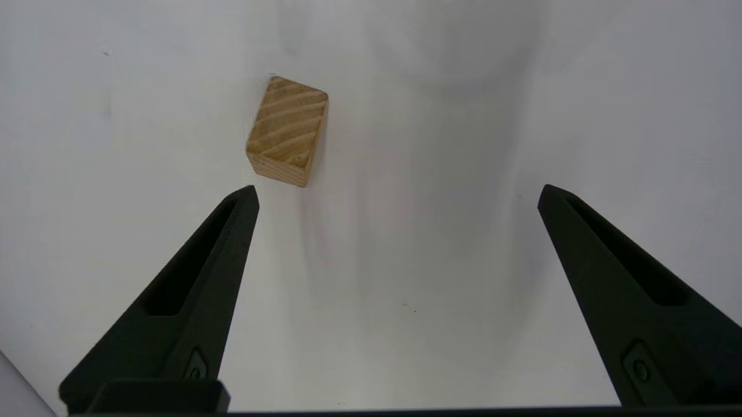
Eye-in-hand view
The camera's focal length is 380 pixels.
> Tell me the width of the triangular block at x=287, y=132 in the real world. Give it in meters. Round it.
About 0.03 meters, judging by the image.
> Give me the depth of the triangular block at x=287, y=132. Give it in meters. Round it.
The depth is 0.16 meters.
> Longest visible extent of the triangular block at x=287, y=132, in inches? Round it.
2 inches end to end.
